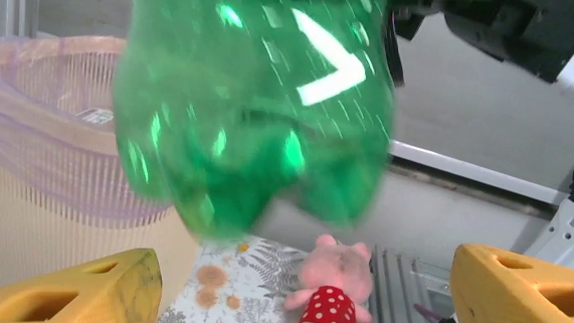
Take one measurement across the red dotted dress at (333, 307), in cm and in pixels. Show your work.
Physical size ≈ 6.3 cm
Endpoints: (308, 303), (354, 312)
Size in pixels = √((354 - 308)² + (312 - 303)²) = 47 px
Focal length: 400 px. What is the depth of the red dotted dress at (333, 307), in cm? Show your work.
Distance from the camera = focal length · physical size / size in pixels = 400 · 6.3 / 47 = 53.6 cm
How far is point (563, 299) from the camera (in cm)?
7.1
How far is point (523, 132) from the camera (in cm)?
71.1
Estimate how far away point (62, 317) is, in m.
0.062
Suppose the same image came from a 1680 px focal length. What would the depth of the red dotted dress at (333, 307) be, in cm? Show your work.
Distance from the camera = focal length · physical size / size in pixels = 1680 · 6.3 / 47 = 225.2 cm
